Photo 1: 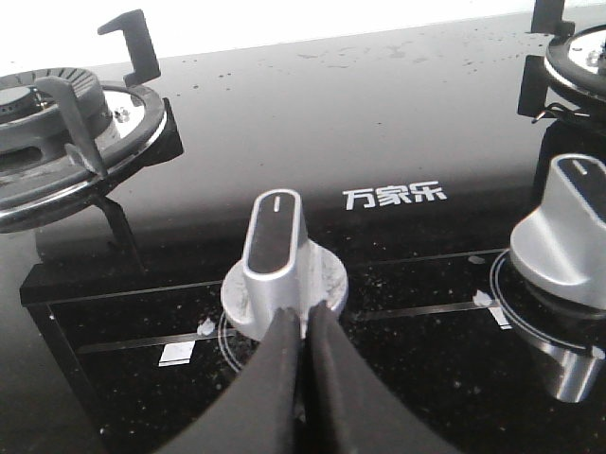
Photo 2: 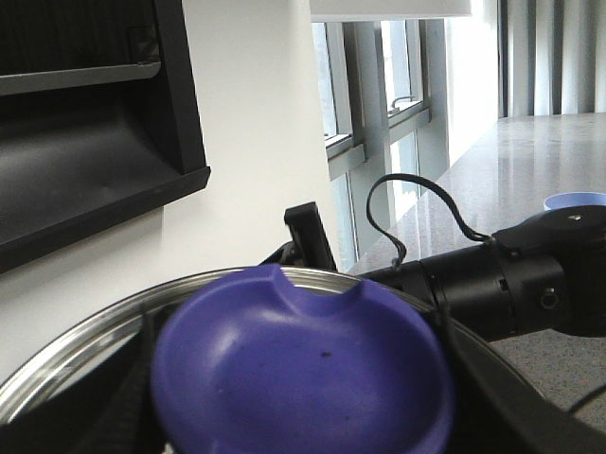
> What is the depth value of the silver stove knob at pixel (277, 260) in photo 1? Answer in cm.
13.3
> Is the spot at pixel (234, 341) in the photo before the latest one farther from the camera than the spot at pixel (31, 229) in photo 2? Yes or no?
no
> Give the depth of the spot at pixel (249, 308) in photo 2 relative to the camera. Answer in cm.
10.1
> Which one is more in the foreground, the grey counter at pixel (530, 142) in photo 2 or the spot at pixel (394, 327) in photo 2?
spot at pixel (394, 327) in photo 2
